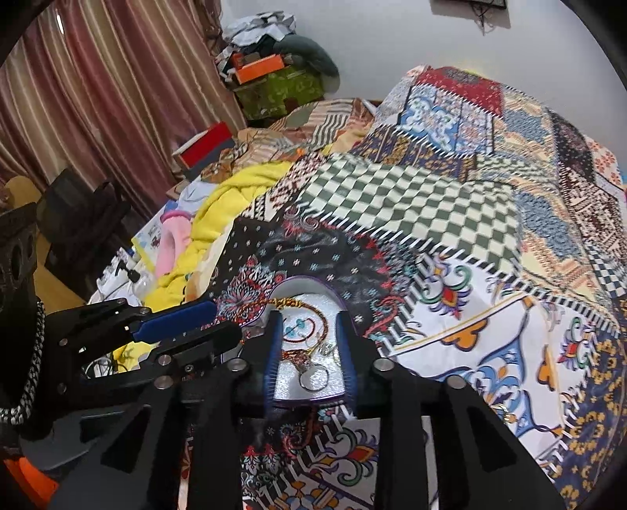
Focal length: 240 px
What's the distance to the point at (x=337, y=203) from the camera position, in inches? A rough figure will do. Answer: 10 inches
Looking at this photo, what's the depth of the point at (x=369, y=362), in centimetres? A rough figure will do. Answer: 8 centimetres
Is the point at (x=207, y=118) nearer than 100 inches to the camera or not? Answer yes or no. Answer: yes
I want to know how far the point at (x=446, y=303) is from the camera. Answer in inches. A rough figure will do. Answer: 7 inches
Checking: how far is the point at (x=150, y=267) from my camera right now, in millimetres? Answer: 653 millimetres
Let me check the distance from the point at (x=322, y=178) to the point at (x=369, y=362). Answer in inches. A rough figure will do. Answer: 9 inches
